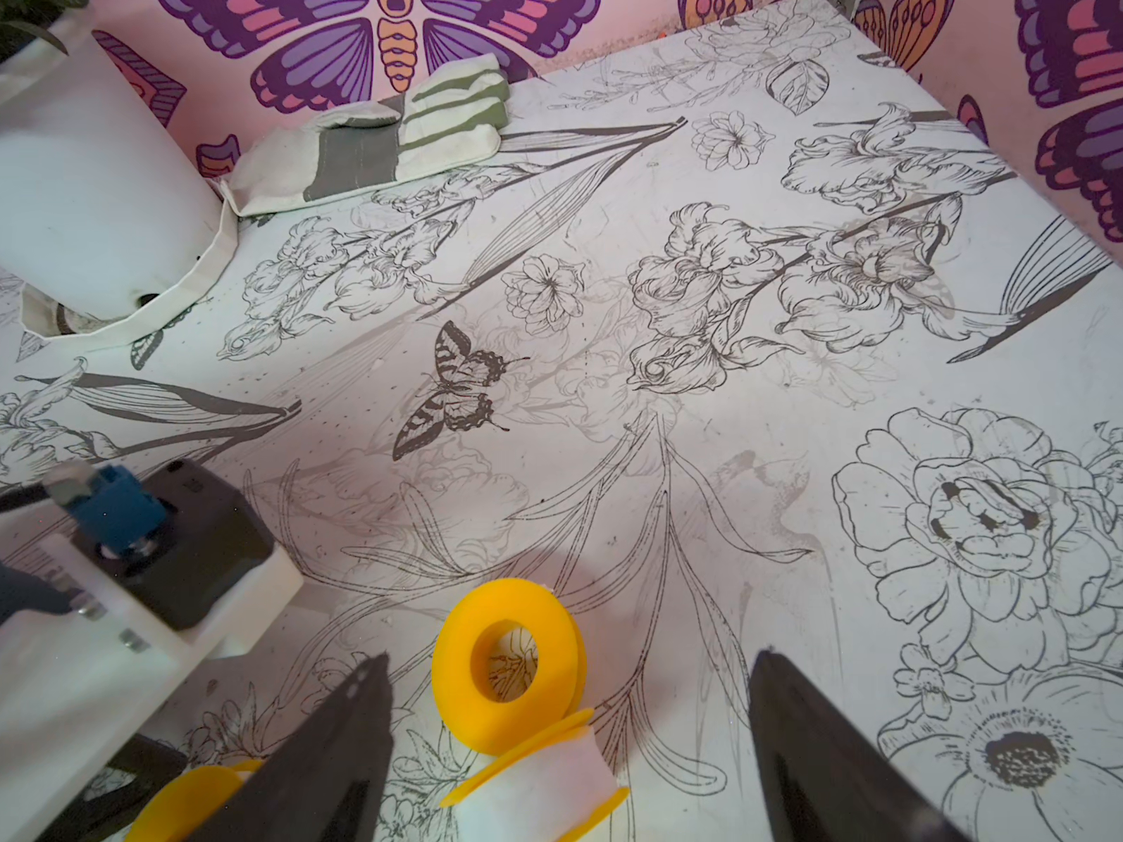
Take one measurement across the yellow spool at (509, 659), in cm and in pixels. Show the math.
True size ≈ 5.9 cm
Opposite edges: (436, 702), (575, 622)
Size in the image = sqrt((575 - 436)^2 + (702 - 622)^2) = 160 px
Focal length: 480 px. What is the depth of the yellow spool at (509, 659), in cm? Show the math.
Depth = focal length * true size / size in the image = 480 * 5.9 / 160 = 17.7 cm
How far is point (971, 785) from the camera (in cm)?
16.5
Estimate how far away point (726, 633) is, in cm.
19.9
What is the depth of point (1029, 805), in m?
0.160
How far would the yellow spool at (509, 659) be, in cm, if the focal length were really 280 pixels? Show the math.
Depth = focal length * true size / size in the image = 280 * 5.9 / 160 = 10.3 cm
